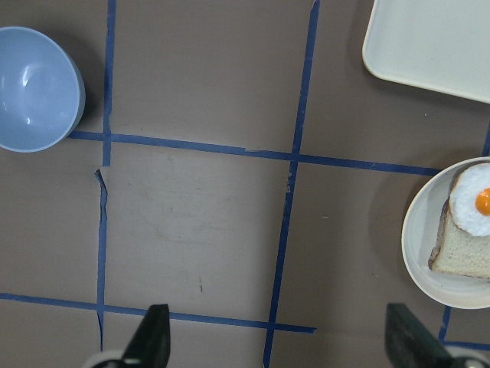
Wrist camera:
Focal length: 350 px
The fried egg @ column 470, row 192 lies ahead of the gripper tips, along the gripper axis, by 27.3 cm.
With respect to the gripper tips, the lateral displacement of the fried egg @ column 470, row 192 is 26.0 cm right.
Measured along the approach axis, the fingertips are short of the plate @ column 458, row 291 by 30.3 cm.
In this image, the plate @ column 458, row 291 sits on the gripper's right.
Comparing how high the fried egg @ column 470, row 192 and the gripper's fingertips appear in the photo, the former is higher.
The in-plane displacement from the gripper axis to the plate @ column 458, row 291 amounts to 27.1 cm right and 11.8 cm down.
